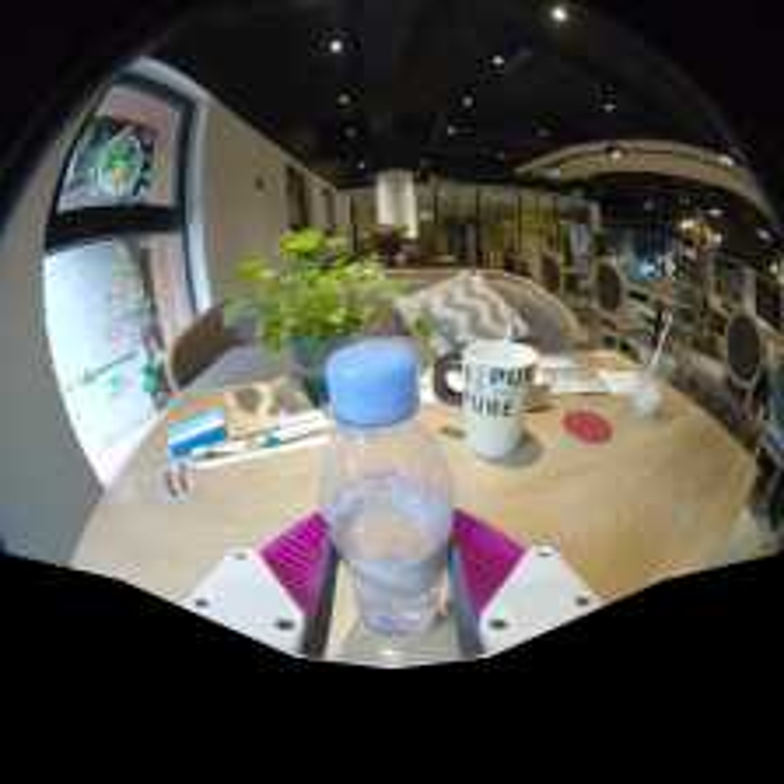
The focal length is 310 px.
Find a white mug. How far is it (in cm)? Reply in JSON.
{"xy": [498, 397], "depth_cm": 32.9}
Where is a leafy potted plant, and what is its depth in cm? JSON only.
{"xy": [316, 302], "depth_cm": 46.6}
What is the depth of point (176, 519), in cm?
27.7
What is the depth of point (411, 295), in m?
1.466
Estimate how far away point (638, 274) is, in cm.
440.5
